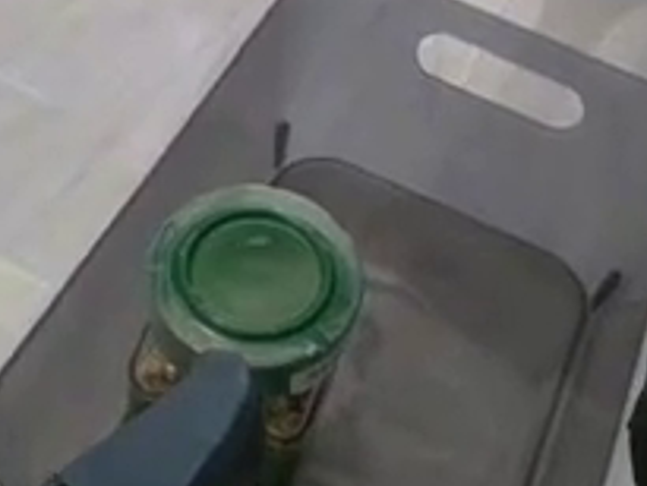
- range the green-lidded jar at [250, 282] to the grey tray at [547, 168] (centimeters): 16.3
- d(pixel [383, 433], pixel [143, 465]) (centimeters): 24.3
- pixel [33, 228] depth (centimeters): 34.1
